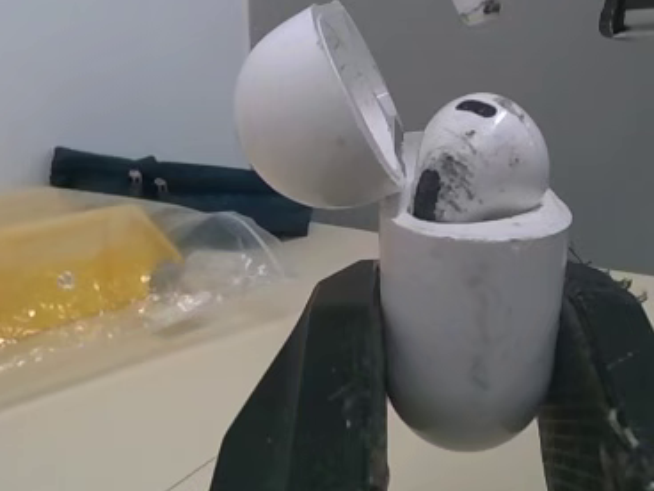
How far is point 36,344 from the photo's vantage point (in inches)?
18.29

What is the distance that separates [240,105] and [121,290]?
468mm

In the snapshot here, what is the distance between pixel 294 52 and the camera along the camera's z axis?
74 millimetres

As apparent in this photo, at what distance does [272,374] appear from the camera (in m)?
0.073

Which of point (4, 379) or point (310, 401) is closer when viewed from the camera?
point (310, 401)

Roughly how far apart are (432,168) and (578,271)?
0.023m

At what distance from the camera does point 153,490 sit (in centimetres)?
32.0

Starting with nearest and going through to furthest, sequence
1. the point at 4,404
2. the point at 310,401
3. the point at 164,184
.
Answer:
the point at 310,401
the point at 4,404
the point at 164,184

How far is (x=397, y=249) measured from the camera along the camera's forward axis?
74 millimetres

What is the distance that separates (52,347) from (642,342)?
447 mm

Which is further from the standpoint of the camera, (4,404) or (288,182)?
(4,404)

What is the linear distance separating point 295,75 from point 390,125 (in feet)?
0.039

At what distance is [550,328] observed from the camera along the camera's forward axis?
0.074 metres

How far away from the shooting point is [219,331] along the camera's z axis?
0.501 m

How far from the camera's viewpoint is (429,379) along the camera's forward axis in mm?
74

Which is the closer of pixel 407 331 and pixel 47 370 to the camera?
pixel 407 331

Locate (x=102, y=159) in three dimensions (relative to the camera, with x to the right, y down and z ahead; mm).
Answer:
(-201, -78, 654)

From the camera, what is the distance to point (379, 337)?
2.97 inches

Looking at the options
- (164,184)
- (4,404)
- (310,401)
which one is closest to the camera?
(310,401)

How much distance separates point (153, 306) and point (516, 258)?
46.7 cm

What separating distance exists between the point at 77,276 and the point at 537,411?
468 mm

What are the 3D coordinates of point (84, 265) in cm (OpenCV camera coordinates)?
(-16.8, 1.4, 50.8)

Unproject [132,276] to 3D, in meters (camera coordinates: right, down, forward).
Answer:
(-0.141, 0.022, 0.531)
